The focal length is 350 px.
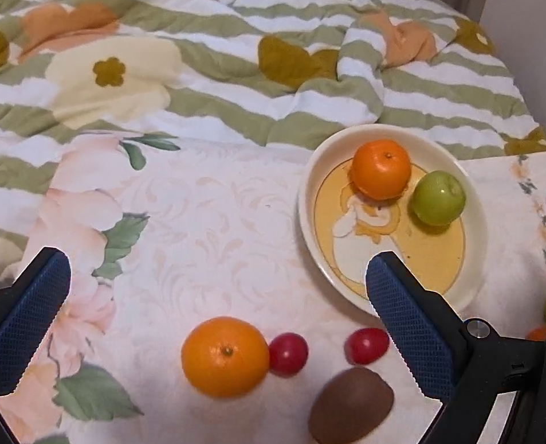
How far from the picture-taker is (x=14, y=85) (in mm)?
550

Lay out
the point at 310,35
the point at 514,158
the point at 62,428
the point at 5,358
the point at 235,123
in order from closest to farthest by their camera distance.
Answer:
the point at 5,358 < the point at 62,428 < the point at 514,158 < the point at 235,123 < the point at 310,35

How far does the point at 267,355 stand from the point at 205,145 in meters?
0.216

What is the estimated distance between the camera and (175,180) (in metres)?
0.314

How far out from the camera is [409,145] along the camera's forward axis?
13.64 inches

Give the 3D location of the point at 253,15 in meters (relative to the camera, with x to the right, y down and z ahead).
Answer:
(-0.038, -0.519, 0.784)

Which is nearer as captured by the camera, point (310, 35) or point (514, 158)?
point (514, 158)

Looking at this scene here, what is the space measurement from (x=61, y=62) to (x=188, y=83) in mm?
270

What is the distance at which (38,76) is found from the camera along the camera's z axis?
0.543m

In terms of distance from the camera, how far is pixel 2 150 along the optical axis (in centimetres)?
49.2

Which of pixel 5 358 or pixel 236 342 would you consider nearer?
pixel 5 358

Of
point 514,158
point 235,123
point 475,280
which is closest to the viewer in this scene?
point 475,280

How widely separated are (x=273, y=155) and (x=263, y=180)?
3.8 centimetres

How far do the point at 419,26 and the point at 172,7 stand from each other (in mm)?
665

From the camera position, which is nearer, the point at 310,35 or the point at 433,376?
the point at 433,376

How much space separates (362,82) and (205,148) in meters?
0.392

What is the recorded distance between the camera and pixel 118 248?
0.904 ft

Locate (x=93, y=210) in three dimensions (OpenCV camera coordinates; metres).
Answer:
(-0.158, -0.005, 0.285)

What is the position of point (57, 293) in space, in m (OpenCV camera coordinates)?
(-0.064, 0.025, 0.093)

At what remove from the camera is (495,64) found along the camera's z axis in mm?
814

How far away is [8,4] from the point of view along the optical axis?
0.587 m

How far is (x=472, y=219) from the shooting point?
12.61 inches

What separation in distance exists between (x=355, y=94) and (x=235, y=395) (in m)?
0.520
